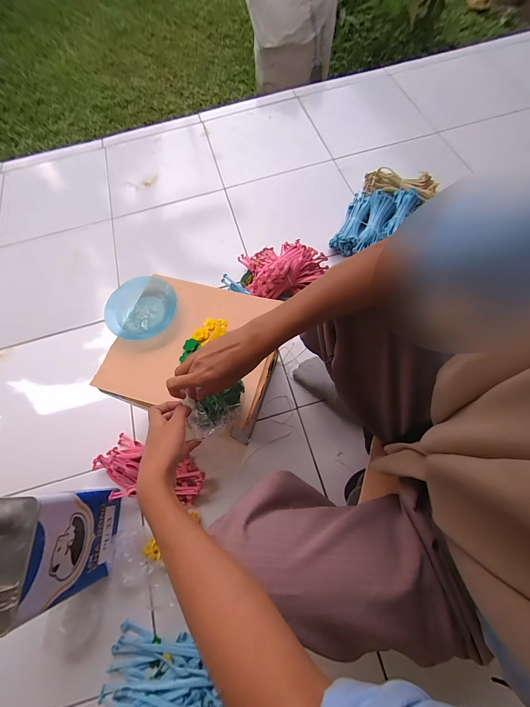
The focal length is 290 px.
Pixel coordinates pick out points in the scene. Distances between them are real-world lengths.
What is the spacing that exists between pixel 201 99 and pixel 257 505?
199.6 cm

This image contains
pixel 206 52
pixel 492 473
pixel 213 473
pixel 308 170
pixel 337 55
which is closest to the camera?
pixel 492 473

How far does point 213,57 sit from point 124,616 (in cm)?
252.4

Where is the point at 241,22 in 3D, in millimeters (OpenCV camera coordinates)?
(-147, -2024, 1781)

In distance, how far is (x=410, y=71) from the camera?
1125 mm

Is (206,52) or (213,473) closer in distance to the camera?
(213,473)

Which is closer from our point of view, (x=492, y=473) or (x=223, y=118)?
(x=492, y=473)

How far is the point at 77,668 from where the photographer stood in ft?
1.769

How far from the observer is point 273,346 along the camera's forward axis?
354mm

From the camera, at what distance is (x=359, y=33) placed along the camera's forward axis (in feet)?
4.981

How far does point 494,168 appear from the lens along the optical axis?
1.012 m

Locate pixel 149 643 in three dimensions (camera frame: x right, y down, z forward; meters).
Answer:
(-0.212, 0.532, 0.534)

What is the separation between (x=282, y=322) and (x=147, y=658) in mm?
665

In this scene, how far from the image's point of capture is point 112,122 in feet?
4.912

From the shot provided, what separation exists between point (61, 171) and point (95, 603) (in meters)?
1.364

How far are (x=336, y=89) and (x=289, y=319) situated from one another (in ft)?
4.198

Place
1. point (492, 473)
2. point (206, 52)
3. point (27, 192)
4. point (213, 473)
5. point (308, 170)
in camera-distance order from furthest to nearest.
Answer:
point (206, 52)
point (27, 192)
point (308, 170)
point (213, 473)
point (492, 473)

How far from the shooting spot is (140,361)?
0.508 meters

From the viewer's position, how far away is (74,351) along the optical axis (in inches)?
31.51

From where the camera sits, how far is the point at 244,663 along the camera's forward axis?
194 millimetres

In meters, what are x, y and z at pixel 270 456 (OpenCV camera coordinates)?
(0.012, 0.237, 0.669)

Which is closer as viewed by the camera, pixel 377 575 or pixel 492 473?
pixel 492 473

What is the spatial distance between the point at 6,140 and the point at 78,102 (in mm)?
429
